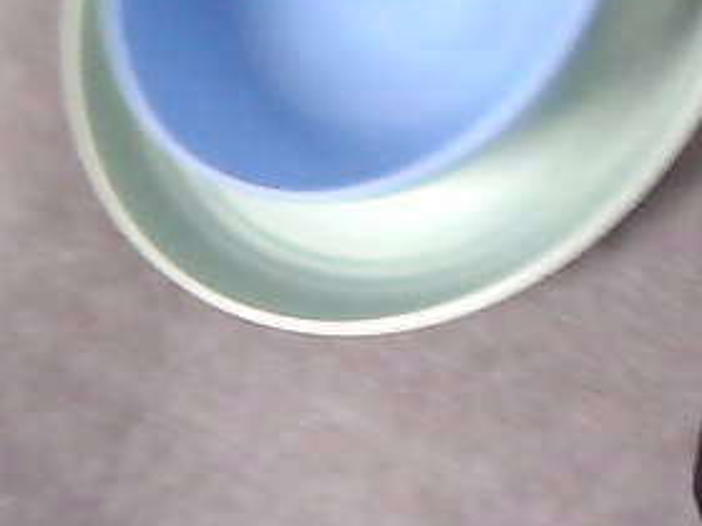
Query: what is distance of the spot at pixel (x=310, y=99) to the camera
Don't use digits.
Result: thirty-two centimetres
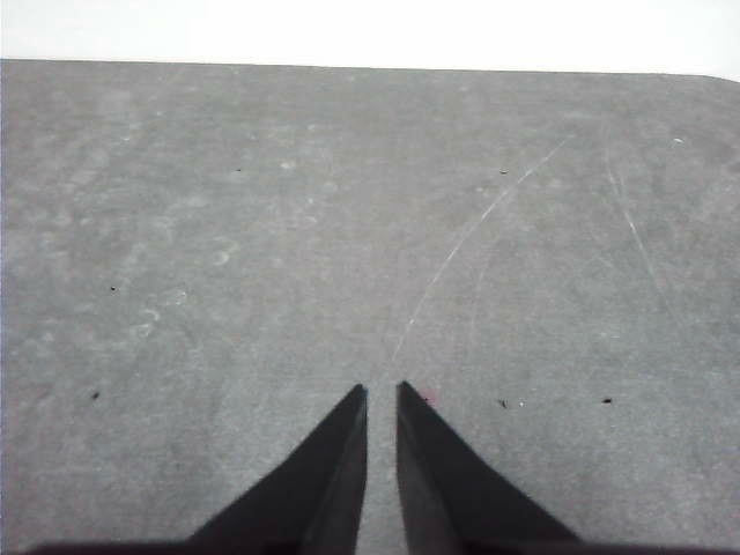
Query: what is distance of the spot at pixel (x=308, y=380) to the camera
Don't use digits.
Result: twenty-six centimetres
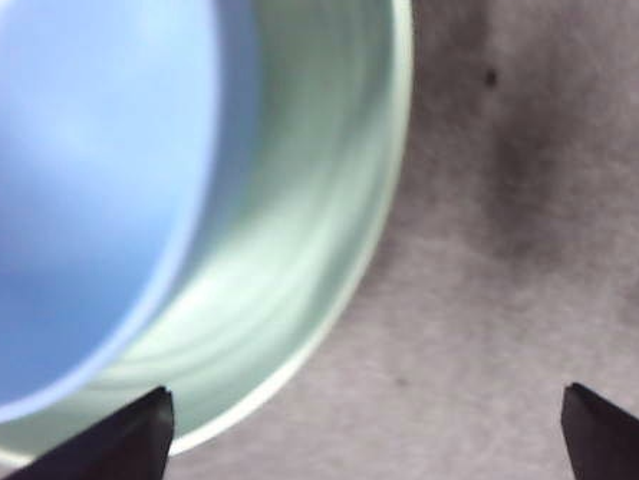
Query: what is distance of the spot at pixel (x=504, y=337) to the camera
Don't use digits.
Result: fifteen centimetres
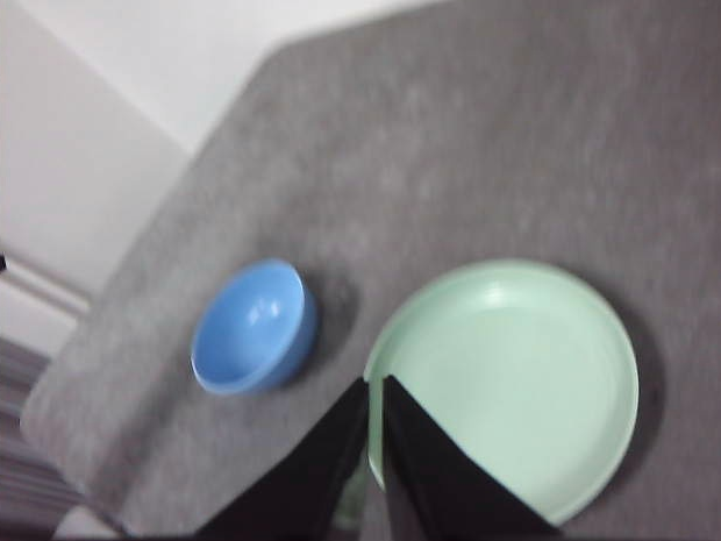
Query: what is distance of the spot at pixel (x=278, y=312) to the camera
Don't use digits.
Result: fifty-five centimetres
